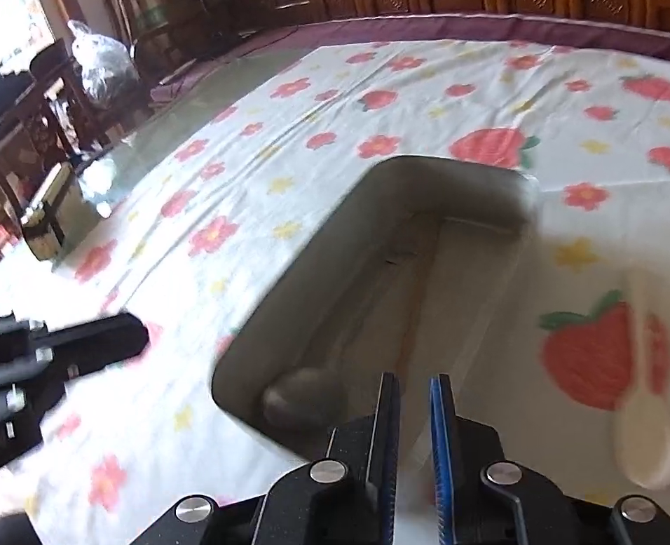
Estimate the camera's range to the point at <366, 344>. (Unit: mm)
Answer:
Close to 263 mm.
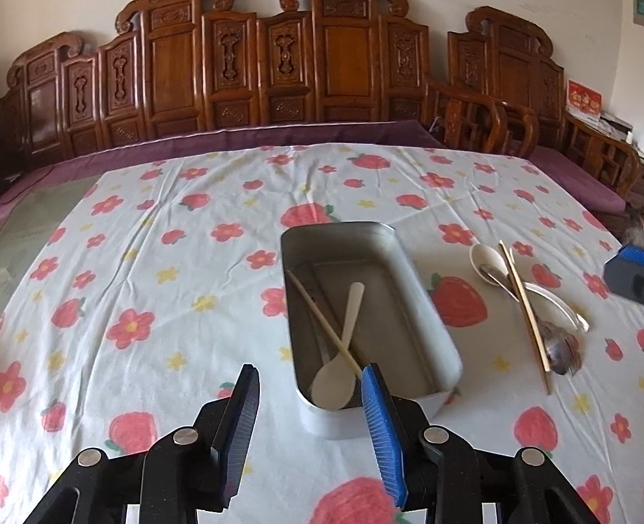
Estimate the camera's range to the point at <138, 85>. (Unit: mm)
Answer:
Close to 1086 mm.
